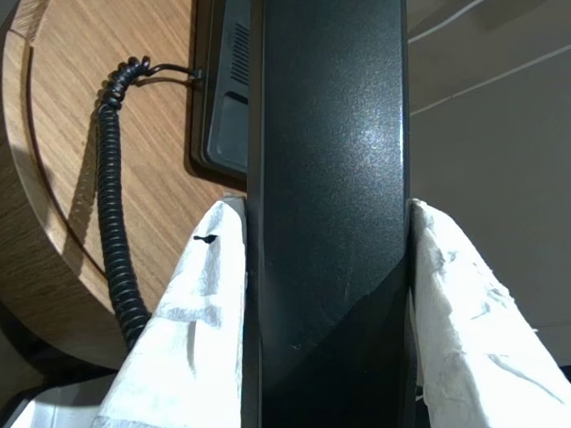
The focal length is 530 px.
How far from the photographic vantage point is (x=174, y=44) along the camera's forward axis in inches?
17.43

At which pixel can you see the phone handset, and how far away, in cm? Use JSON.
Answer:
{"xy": [327, 145], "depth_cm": 10.4}

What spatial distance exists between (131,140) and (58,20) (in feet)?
0.320

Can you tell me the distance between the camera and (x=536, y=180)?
1.003 m

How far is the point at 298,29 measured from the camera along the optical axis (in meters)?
0.107

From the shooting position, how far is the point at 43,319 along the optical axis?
1.276ft

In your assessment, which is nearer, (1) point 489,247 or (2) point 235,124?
(2) point 235,124

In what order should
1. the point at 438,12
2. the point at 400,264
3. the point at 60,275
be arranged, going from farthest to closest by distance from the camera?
the point at 438,12 > the point at 60,275 > the point at 400,264

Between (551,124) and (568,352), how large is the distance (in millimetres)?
420

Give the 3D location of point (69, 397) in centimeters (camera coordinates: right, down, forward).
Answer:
(-27.3, 23.3, 64.7)

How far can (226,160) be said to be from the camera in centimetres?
42.0

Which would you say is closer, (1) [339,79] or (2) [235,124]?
(1) [339,79]

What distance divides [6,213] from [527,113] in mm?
967

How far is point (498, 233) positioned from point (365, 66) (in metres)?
1.024

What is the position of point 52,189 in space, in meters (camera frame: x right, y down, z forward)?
(-0.153, -0.015, 0.342)

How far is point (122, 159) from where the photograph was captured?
38.7 centimetres

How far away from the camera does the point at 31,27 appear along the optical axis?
1.214 feet

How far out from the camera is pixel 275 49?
0.347 feet
